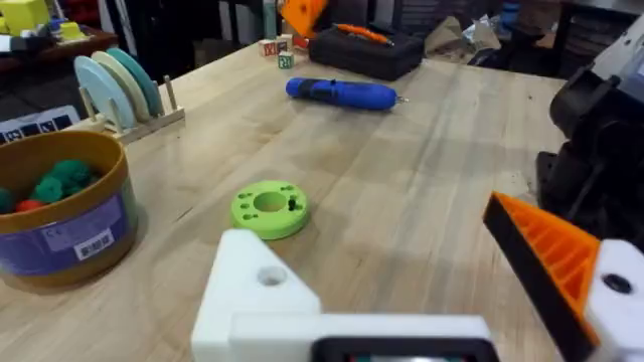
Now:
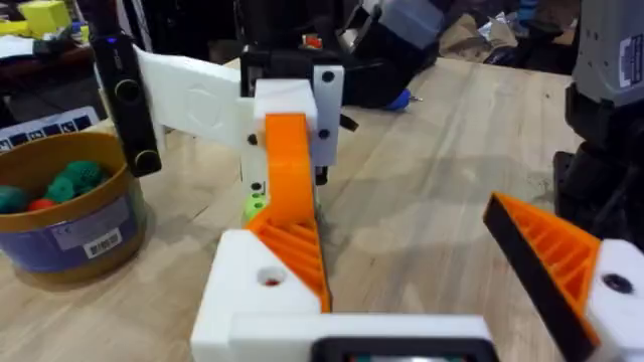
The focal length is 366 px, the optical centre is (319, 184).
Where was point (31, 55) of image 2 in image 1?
[8, 53]
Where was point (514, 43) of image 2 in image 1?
[497, 46]
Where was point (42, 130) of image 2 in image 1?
[20, 129]
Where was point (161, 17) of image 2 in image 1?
[144, 15]
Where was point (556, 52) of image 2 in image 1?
[538, 55]
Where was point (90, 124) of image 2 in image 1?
[70, 123]
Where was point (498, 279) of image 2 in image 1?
[484, 277]
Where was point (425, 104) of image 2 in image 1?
[411, 104]
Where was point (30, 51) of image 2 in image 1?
[7, 49]
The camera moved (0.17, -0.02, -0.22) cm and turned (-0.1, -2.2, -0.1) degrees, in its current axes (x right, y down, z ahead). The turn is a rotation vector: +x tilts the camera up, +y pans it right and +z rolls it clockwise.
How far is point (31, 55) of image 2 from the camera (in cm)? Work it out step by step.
In image 1: (8, 53)
Lens distortion: small
Corrected for the turn = (8, 53) rotated by (0.1, 2.2, 0.1) degrees = (31, 56)
Disparity in y = 56 - 55 = 1 px, too small to triangulate
Depth by eye: about 122.8 cm
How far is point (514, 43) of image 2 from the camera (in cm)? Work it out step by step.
In image 1: (497, 46)
Lens distortion: small
Corrected for the turn = (497, 46) rotated by (0.1, 2.2, 0.1) degrees = (515, 43)
Disparity in x = 515 - 514 = 1 px, too small to triangulate
Depth by eye: about 150.7 cm
